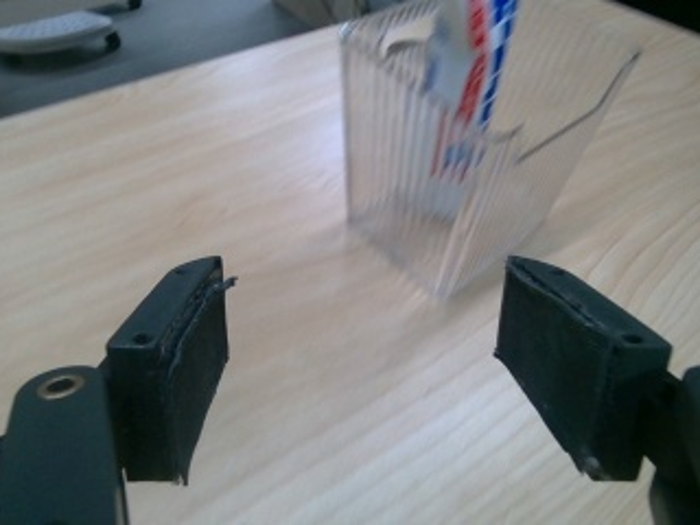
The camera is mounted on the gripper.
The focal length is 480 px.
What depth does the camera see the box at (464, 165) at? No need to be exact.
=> Around 19 cm.
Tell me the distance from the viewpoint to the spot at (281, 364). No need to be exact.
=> Around 23 cm.
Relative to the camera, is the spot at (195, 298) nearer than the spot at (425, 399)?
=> Yes.
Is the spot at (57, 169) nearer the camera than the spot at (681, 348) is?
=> No.
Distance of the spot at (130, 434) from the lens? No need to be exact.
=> Around 7 cm.
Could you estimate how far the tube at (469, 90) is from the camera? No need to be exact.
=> Around 24 cm.
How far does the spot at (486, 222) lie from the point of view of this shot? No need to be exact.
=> Around 22 cm.
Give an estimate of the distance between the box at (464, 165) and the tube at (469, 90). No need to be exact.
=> Around 8 cm.
